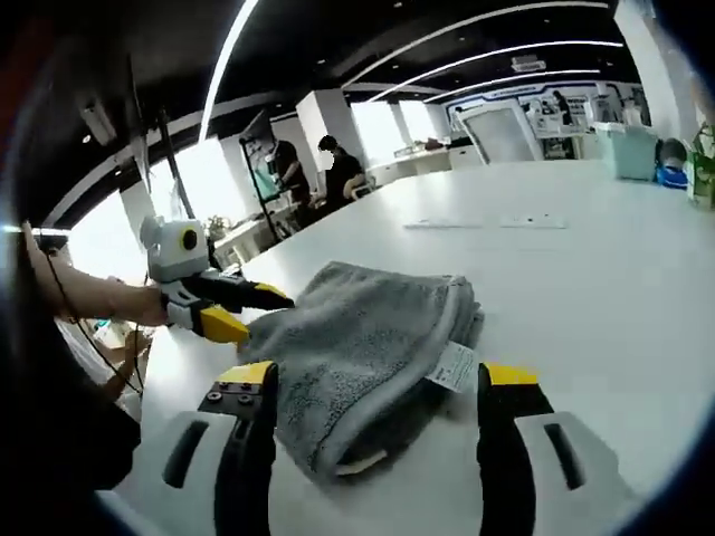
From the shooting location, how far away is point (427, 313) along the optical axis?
0.487 ft

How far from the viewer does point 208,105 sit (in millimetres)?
2094

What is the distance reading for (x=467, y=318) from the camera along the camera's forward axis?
0.150 meters

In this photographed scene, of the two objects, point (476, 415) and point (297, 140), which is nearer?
point (476, 415)

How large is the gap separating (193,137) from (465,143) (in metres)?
4.348

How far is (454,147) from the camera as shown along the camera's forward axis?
2.368 m

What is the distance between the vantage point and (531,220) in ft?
0.948

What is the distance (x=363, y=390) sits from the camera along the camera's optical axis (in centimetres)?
11.3

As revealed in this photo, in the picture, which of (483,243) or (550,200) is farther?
(550,200)

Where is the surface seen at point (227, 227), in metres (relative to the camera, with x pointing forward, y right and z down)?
(2.697, -1.892, -0.430)

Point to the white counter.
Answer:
[603, 268]

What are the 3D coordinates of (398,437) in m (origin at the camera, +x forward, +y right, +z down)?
(0.109, 0.016, 0.104)

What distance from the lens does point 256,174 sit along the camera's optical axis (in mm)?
1642

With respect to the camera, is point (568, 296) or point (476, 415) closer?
point (476, 415)

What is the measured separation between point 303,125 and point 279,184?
3050mm

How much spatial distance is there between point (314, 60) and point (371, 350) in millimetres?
3963

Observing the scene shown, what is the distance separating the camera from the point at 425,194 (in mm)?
630

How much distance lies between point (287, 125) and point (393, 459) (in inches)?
202.27
